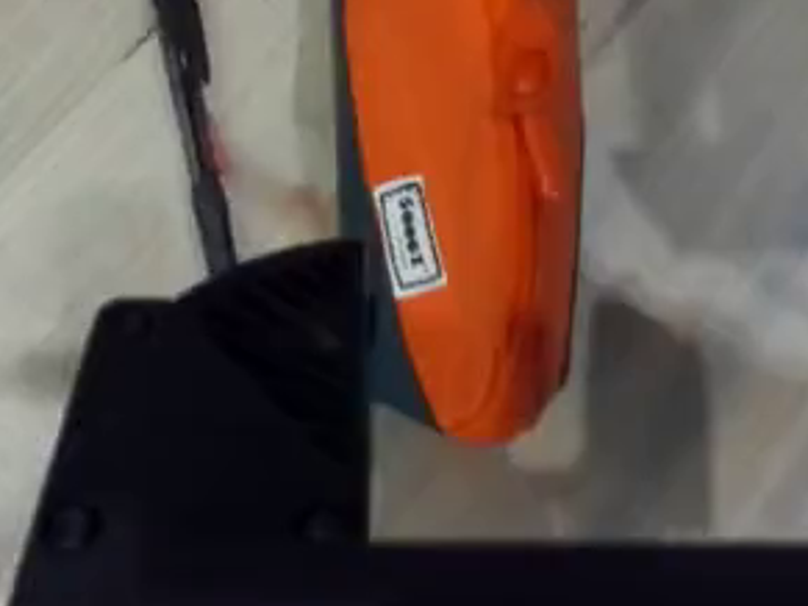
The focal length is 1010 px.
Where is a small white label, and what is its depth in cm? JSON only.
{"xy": [406, 237], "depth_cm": 32.3}
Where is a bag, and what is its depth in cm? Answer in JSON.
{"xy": [459, 70], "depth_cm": 29.9}
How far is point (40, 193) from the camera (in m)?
0.36
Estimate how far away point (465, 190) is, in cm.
30.0
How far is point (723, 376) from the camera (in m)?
0.38
